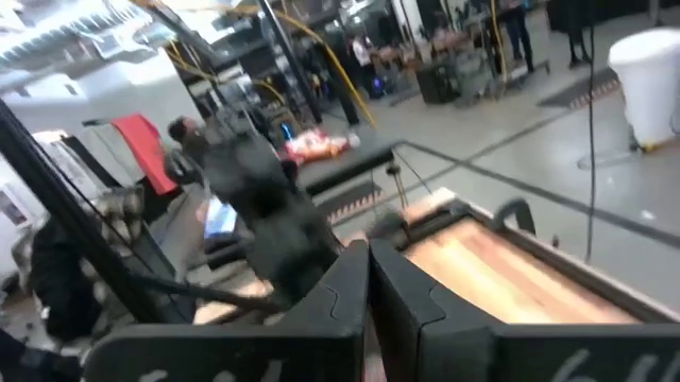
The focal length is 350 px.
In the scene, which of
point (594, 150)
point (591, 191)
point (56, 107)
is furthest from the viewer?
point (56, 107)

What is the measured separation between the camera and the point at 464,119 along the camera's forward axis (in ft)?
14.003

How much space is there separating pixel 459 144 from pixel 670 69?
5.736 feet

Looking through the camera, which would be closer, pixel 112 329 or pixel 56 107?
pixel 112 329

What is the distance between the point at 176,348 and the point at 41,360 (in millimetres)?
927

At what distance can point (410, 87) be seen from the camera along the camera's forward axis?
19.817ft

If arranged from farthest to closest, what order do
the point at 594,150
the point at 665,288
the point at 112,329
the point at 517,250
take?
the point at 594,150
the point at 112,329
the point at 665,288
the point at 517,250

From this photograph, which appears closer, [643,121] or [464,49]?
[643,121]

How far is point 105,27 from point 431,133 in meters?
4.518

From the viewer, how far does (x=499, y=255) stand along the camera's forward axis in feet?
2.157

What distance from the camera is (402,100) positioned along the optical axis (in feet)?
20.633

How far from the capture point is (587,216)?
189.1cm

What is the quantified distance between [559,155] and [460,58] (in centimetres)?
274.8

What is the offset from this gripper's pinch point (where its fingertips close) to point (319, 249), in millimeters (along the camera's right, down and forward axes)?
(-27, 32, 196)

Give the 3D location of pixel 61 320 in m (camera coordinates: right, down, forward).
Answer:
(-1.129, 0.521, 1.383)

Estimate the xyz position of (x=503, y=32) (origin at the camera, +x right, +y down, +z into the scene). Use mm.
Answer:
(2150, -2096, 4413)

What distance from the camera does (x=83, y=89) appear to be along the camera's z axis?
481.6 cm

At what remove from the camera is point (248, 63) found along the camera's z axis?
5131mm

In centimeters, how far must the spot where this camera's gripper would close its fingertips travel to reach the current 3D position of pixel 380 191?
313.0

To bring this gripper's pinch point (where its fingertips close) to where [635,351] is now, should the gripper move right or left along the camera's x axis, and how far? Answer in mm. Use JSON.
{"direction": "right", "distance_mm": 20}

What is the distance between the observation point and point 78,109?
482.1 cm

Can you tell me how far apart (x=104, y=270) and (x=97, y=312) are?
1093 mm

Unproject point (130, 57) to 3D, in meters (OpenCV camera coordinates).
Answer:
(-3.005, -1.968, 4.916)

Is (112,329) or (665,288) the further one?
(112,329)

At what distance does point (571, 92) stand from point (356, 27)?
9.803 feet

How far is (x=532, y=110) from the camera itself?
3.609 metres

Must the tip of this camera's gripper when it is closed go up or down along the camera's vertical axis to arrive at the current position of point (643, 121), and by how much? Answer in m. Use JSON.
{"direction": "up", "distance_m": 0.488}
